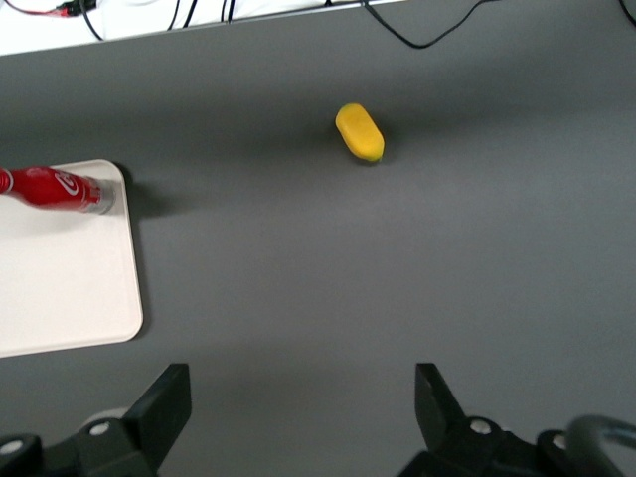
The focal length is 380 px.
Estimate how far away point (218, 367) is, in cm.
55.8
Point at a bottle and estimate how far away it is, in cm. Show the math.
Position in the image: (45, 188)
Edges: (55, 208), (58, 170)
Apparent size = √((58 - 55)² + (208 - 170)²) = 38 px
True size ≈ 4.6 cm
Depth = focal length × true size / apparent size = 380 × 4.6 / 38 = 46.0 cm
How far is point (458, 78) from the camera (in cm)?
55.0
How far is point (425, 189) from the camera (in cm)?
55.2
